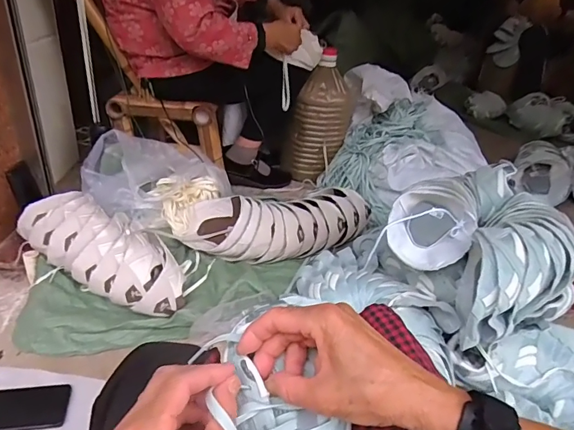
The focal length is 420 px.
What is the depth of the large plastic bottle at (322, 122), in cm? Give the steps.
Edge pixels: (334, 47), (301, 181)
Actual size ≈ 45.4 cm
Apparent size = √((334 - 301)² + (181 - 47)²) = 138 px
Depth = focal length · actual size / apparent size = 420 · 45.4 / 138 = 138.2 cm
